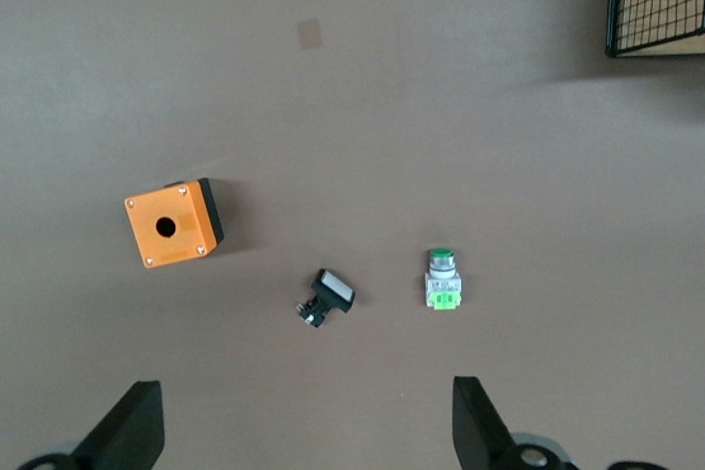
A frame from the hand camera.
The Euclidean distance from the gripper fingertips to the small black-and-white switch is 15.1 in.
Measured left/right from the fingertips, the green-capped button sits 4.7 in right.
